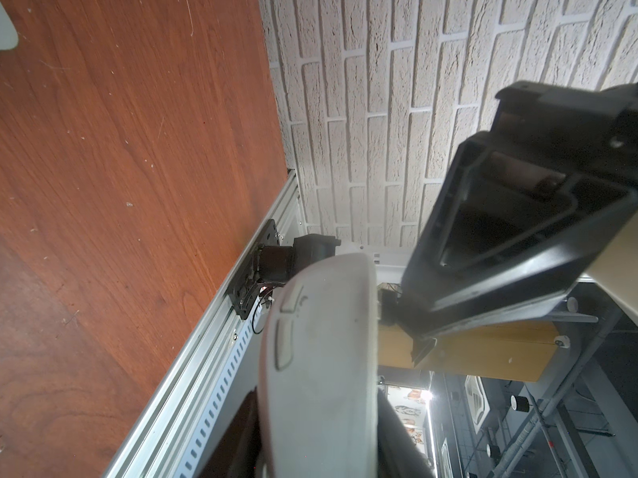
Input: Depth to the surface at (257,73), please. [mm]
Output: ~496 millimeters
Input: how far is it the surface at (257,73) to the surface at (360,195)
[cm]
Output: ~35.6 centimeters
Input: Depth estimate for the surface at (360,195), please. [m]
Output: ~0.711 meters
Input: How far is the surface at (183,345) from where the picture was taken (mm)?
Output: ~305 millimeters
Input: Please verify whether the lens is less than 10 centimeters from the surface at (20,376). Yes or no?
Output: no
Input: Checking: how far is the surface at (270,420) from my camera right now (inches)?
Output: ~2.6 inches
